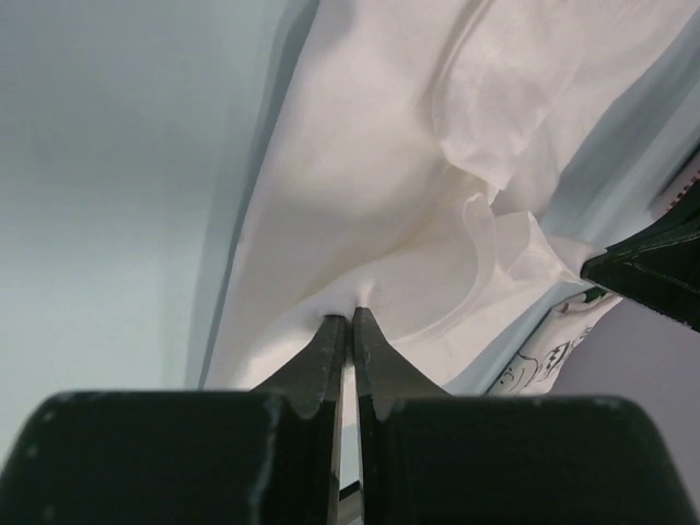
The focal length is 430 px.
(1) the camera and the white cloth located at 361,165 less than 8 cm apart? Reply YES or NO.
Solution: NO
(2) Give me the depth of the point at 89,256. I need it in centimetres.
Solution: It's 12.0 cm away.
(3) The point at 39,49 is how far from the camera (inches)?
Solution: The camera is 3.4 in from the point at 39,49.
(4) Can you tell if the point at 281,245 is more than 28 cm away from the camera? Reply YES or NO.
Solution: NO
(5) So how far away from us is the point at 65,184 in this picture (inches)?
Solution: 4.1 in or so.
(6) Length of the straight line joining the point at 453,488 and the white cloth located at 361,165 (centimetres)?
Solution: That's roughly 14.1 cm.
